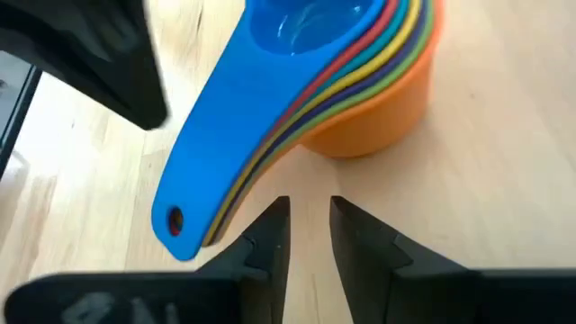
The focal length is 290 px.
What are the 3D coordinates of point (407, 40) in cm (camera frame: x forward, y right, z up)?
(9.7, 4.0, 4.1)

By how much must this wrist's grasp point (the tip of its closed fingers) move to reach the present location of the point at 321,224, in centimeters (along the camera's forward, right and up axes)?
(3.6, 0.7, -1.3)

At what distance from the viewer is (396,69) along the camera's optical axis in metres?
0.10

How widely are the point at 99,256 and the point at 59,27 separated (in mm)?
155

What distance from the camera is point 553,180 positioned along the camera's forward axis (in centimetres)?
11.6

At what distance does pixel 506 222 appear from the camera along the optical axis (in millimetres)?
117

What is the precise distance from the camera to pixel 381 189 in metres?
0.14

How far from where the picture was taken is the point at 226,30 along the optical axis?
0.781 ft

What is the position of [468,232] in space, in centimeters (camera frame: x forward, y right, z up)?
(12.1, 7.6, -3.0)

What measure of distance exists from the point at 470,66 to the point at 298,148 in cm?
9.8

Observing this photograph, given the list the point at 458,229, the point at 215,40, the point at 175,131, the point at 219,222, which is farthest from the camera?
the point at 215,40

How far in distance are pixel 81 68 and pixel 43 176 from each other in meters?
0.21

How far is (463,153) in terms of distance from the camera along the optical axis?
0.437 feet

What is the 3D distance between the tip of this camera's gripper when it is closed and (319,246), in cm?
4.0

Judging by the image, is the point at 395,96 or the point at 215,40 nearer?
the point at 395,96

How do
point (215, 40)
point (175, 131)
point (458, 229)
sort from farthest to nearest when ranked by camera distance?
point (215, 40), point (175, 131), point (458, 229)

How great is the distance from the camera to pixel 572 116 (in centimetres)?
12.2

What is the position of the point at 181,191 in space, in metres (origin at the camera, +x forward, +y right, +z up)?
(0.103, -0.037, -0.010)

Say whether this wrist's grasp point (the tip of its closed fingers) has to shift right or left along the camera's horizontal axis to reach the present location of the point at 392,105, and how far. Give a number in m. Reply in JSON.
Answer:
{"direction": "right", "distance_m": 0.031}

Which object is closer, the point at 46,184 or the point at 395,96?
the point at 395,96

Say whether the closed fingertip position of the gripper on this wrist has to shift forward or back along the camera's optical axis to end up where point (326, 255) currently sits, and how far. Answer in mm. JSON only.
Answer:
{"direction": "forward", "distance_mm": 30}

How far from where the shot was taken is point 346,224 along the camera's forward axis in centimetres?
8.7

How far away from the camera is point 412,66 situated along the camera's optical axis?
0.10 m

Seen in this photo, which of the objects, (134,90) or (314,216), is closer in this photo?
(134,90)

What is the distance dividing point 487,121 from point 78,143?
304 millimetres
